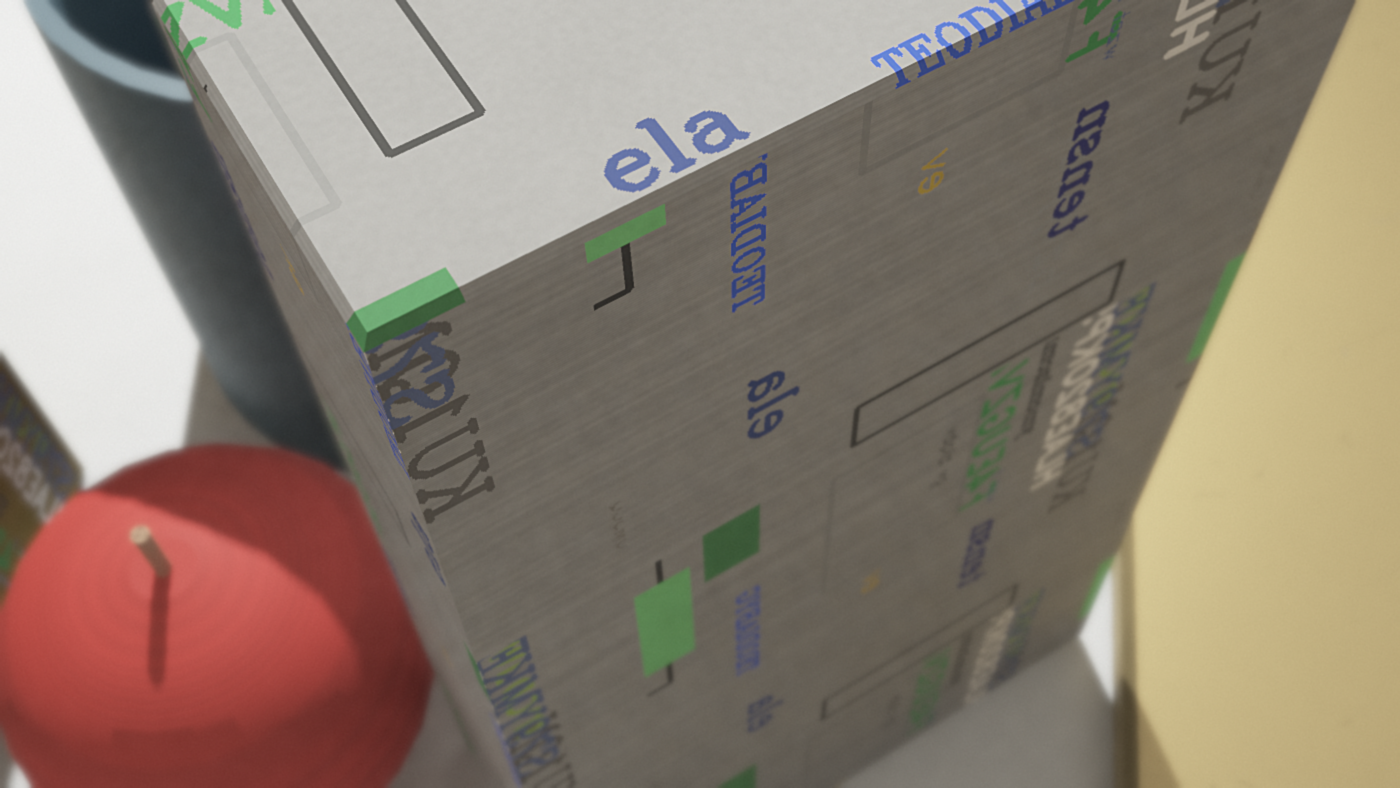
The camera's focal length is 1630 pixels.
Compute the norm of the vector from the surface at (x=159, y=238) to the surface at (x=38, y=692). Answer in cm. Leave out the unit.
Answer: 7.1
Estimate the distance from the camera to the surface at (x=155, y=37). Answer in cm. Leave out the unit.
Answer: 27.2
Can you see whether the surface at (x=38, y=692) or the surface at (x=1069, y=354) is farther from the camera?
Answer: surface at (x=38, y=692)
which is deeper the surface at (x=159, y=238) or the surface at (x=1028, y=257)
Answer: surface at (x=159, y=238)
